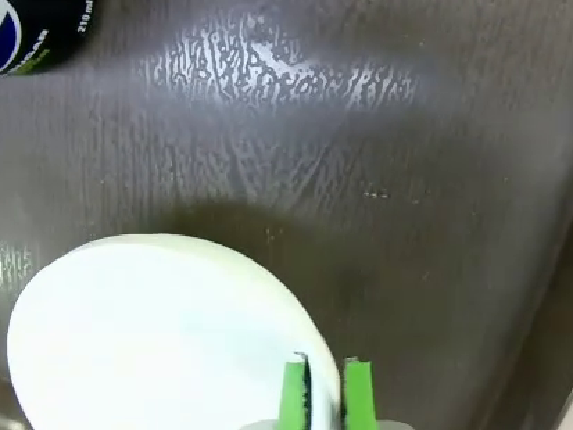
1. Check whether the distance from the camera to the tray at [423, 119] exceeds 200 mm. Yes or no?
no
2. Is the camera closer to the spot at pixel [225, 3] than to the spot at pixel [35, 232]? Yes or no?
yes
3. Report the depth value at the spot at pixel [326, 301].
roughly 188 mm
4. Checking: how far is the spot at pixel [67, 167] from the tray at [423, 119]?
roughly 133 mm
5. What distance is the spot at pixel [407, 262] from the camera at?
roughly 180 mm
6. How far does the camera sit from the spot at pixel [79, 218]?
roughly 189 mm
